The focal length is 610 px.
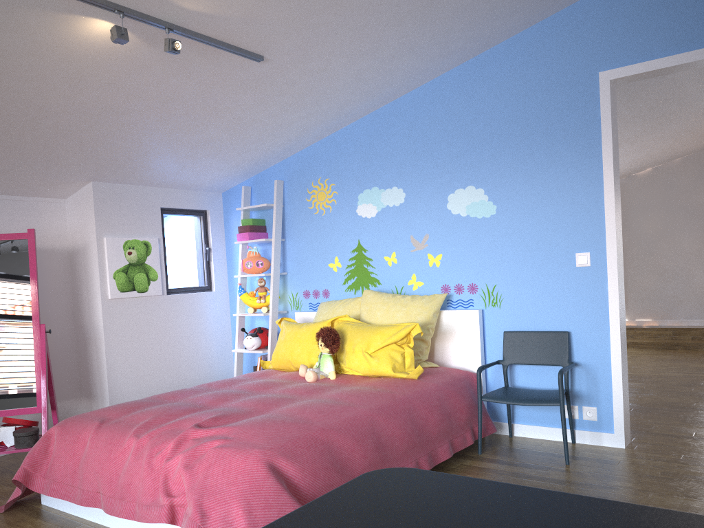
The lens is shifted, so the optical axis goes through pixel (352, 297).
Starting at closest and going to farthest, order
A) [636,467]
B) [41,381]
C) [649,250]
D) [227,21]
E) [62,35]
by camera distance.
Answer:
[62,35], [227,21], [636,467], [41,381], [649,250]

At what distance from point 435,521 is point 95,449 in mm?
2396

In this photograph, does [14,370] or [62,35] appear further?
[14,370]

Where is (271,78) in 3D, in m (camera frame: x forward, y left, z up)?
(3.46, 0.45, 1.25)

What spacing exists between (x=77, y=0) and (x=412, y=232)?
2443 millimetres

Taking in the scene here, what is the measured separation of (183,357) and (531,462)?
112 inches

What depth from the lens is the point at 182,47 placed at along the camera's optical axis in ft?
9.63

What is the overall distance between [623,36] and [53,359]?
424 cm

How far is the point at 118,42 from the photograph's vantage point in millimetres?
2562

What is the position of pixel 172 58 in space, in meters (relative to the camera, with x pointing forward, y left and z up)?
(3.00, 0.89, 1.18)

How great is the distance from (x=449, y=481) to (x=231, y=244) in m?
4.50

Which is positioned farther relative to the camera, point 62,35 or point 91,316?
point 91,316

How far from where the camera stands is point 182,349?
4891 mm

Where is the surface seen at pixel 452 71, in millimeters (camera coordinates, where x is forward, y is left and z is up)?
(3935, -647, 1459)

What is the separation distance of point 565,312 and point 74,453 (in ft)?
9.07

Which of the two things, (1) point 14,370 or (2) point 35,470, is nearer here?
(2) point 35,470

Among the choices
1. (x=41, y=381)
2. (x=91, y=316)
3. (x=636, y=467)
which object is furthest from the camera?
(x=91, y=316)

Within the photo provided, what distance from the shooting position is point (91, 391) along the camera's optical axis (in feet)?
14.7

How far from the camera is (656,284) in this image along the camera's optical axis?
9.23m

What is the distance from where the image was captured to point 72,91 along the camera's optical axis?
3.08 m

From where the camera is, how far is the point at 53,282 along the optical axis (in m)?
4.43

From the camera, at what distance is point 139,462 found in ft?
8.46

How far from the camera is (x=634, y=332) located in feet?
30.1
